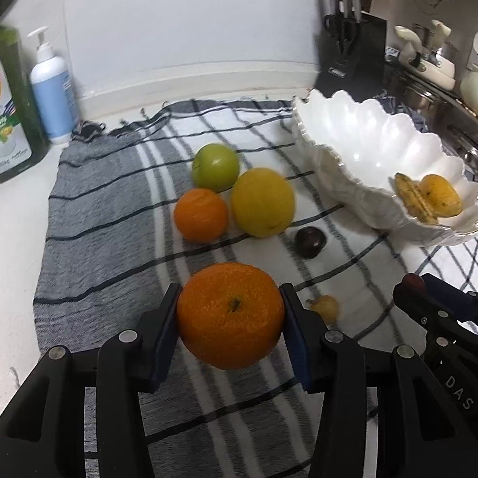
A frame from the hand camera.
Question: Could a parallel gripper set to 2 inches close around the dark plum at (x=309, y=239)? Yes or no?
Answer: Yes.

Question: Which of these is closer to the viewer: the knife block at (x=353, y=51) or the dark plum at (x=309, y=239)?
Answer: The dark plum is nearer.

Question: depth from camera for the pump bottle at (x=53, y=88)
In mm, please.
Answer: It's about 239 millimetres away.

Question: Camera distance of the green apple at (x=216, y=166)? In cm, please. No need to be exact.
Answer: Maybe 22 centimetres.

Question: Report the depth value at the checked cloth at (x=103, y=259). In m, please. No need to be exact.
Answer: That's 0.19 metres.

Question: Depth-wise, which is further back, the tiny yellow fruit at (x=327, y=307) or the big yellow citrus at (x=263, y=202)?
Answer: Probably the big yellow citrus.

